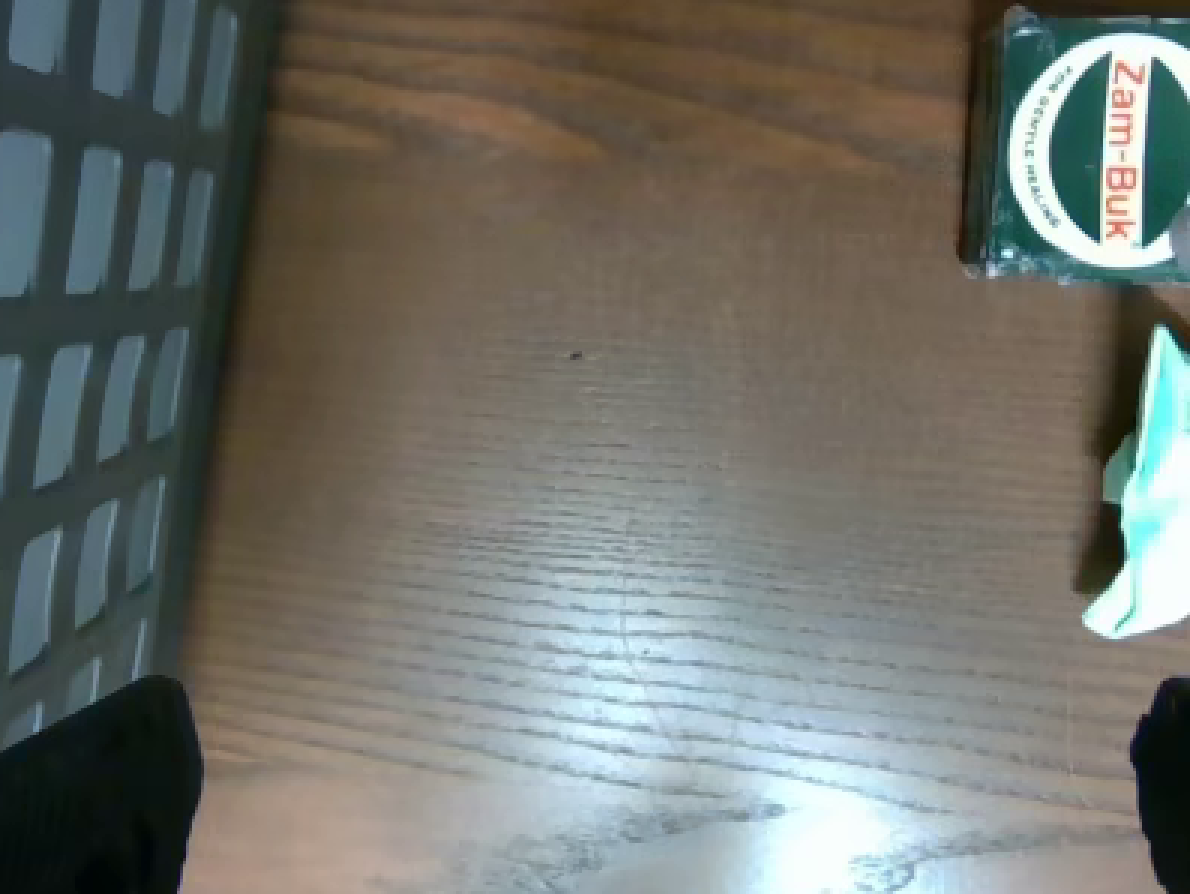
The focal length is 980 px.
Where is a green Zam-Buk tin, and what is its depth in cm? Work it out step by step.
Location: (1113, 118)
Edge pixels: (1103, 280), (1121, 19)
Apparent span = sqrt((1121 - 1103)**2 + (280 - 19)**2) = 262 px
Actual span ~ 6.1 cm
Distance from the camera = focal length * actual span / apparent span = 980 * 6.1 / 262 = 22.8 cm
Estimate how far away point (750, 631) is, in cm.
27.7
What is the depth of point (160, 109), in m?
0.20
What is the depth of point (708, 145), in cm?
26.3
